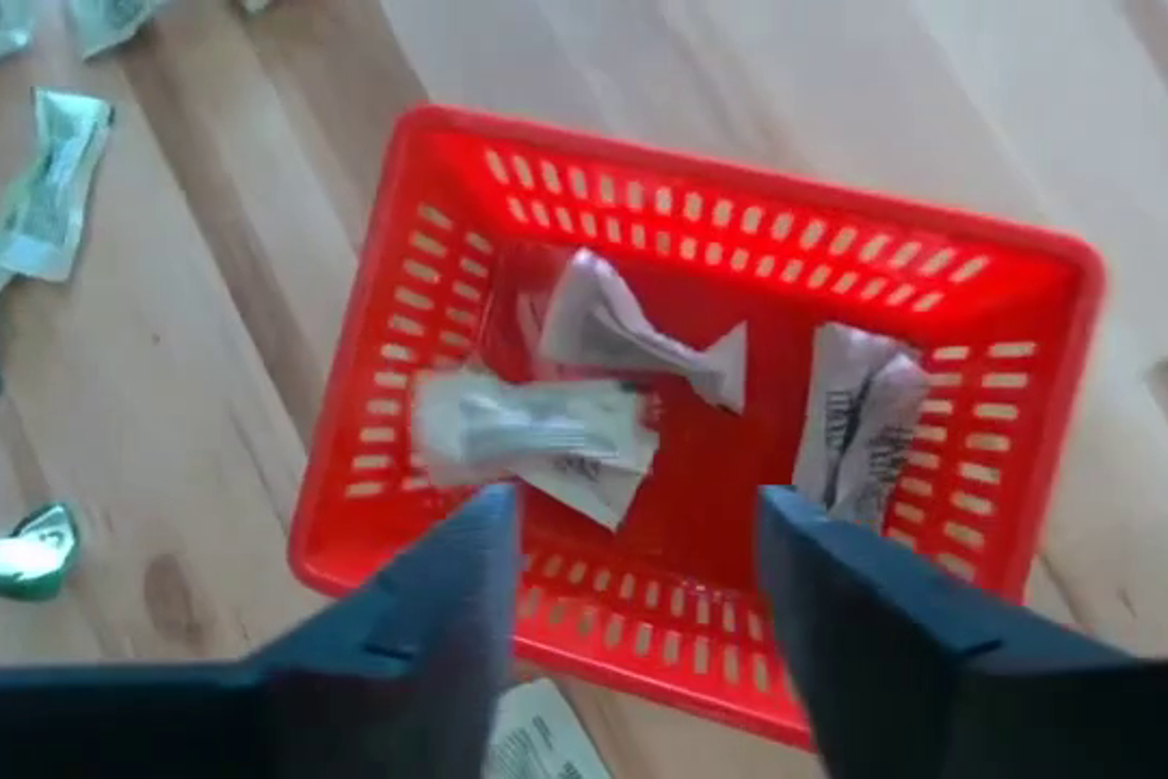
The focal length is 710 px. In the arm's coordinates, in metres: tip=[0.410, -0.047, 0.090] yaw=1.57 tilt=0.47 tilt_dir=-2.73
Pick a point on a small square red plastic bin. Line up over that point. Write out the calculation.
Small square red plastic bin: pixel (779, 252)
Where the gripper would land: (683, 478)
Gap right in the image: about 0.026 m
Gap up in the image: about 0.058 m
Image right, in the arm's axes = (cos(yaw), sin(yaw)) = (cos(1.57), sin(1.57)) = (0.001, 1.000)
Image up, in the arm's axes = (-sin(yaw), cos(yaw)) = (-1.000, 0.001)
Move = gap right * image right + gap up * image up = 0.026 * (0.001, 1.000) + 0.058 * (-1.000, 0.001) = (-0.058, 0.026) m
New position = tip + move = (0.410, -0.047) + (-0.058, 0.026) = (0.352, -0.021) m
Length of the move = sqrt((-0.058)^2 + 0.026^2) = 0.064 m
Lined up before the move (within 0.02 m)? 0.064 >= 0.02, so no
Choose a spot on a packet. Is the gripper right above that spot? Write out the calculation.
Packet: pixel (598, 332)
Where the gripper would land: (683, 478)
Gap right in the image: about -0.021 m
Gap up in the image: about 0.040 m
Image right, in the arm's axes = (cos(yaw), sin(yaw)) = (cos(1.57), sin(1.57)) = (0.001, 1.000)
Image up, in the arm's axes = (-sin(yaw), cos(yaw)) = (-1.000, 0.001)
Move = gap right * image right + gap up * image up = -0.021 * (0.001, 1.000) + 0.040 * (-1.000, 0.001) = (-0.040, -0.021) m
New position = tip + move = (0.410, -0.047) + (-0.040, -0.021) = (0.370, -0.068) m
Length of the move = sqrt((-0.040)^2 + (-0.021)^2) = 0.045 m
Lined up (within 0.02 m)? 0.045 >= 0.02, so no
